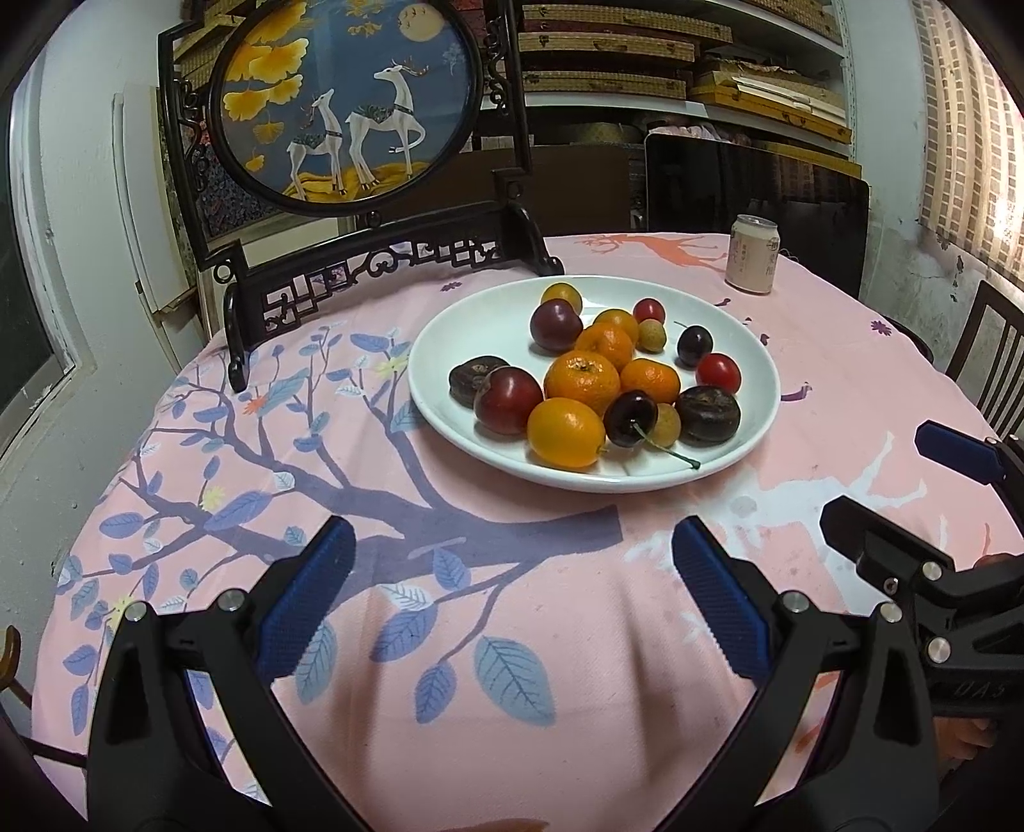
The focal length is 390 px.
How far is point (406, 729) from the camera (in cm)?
11.1
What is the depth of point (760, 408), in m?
0.207
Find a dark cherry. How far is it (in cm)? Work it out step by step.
Position in the image: (634, 408)
Opposite edges: (611, 440), (648, 396)
Size in pixels = sqrt((648 - 611)^2 + (440 - 396)^2) = 57 px
Actual size: about 3.0 cm
Depth = focal length * actual size / size in pixels = 390 * 3.0 / 57 = 20.5 cm
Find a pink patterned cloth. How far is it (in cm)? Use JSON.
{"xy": [513, 662], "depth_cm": 13.7}
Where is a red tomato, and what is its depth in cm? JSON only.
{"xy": [716, 371], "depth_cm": 23.3}
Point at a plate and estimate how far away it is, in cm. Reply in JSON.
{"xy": [488, 322], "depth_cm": 32.7}
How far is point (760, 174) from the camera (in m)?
0.872
